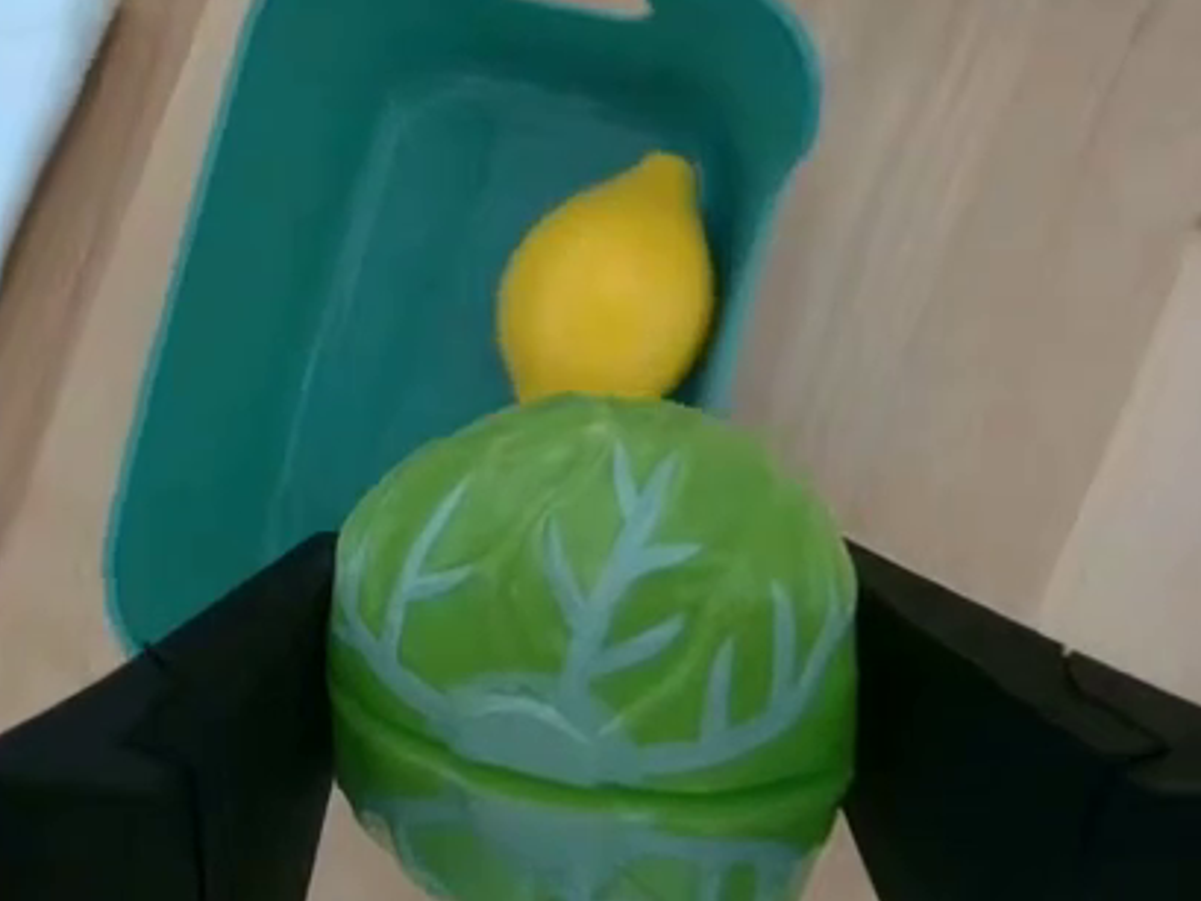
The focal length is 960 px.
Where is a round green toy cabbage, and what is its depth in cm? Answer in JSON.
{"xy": [594, 682], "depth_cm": 7.3}
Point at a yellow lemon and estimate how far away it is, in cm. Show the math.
Position in the image: (606, 286)
Endpoints: (502, 281), (710, 272)
Size in pixels = sqrt((710 - 502)^2 + (281 - 272)^2) = 208 px
True size ≈ 4.1 cm
Distance from the camera = focal length * true size / size in pixels = 960 * 4.1 / 208 = 18.9 cm
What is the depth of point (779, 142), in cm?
17.3
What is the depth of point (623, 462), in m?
0.079
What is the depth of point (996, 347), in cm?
21.1
